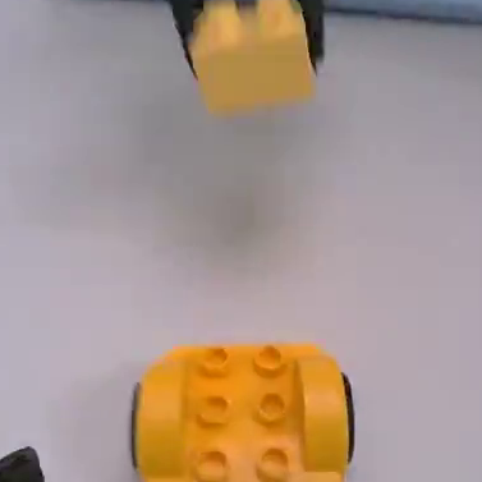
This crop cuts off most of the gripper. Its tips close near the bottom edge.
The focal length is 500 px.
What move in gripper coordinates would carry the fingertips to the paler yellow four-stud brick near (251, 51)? 1.0 cm to the left, then 7.2 cm up, then 8.3 cm forward
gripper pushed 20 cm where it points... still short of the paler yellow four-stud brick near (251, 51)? no
